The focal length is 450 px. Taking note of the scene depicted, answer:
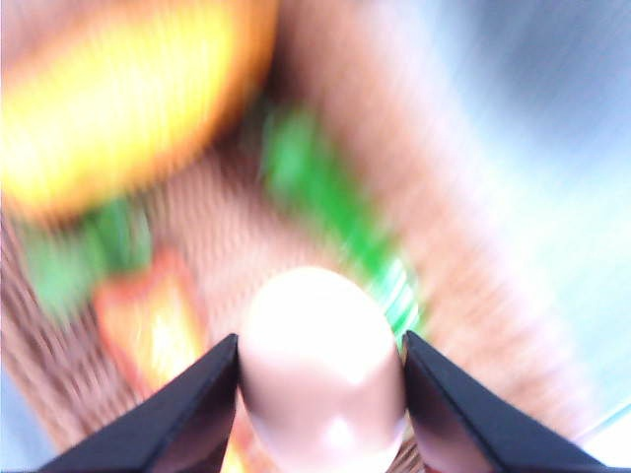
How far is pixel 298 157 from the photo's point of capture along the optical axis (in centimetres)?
21.6

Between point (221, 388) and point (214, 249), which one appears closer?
point (221, 388)

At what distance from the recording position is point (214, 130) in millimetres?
216

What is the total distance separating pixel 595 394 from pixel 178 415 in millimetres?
266

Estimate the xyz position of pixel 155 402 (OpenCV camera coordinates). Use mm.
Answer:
(-33, 32, 86)

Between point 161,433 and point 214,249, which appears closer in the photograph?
point 161,433

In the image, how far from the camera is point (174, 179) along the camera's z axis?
0.757ft

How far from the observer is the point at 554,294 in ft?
0.861

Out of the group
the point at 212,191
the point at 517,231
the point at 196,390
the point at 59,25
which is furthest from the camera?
the point at 517,231

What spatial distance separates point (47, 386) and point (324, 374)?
0.157 m

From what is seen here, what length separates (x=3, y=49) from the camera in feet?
0.596

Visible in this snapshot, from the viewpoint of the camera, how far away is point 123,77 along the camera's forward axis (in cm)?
18.8

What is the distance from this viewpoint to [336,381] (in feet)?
0.332

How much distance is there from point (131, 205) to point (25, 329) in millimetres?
70

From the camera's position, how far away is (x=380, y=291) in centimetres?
22.2

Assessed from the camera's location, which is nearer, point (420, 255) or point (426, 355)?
point (426, 355)

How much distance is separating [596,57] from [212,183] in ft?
0.772

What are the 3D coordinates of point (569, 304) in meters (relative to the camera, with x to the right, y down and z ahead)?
(0.141, 0.040, 0.264)

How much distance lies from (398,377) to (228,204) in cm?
15.5

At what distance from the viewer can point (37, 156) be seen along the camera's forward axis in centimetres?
18.5

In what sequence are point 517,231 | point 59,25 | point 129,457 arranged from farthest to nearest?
point 517,231
point 59,25
point 129,457

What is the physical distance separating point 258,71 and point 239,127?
3.4cm

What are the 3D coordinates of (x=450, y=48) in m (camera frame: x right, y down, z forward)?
(0.070, -0.107, 0.258)
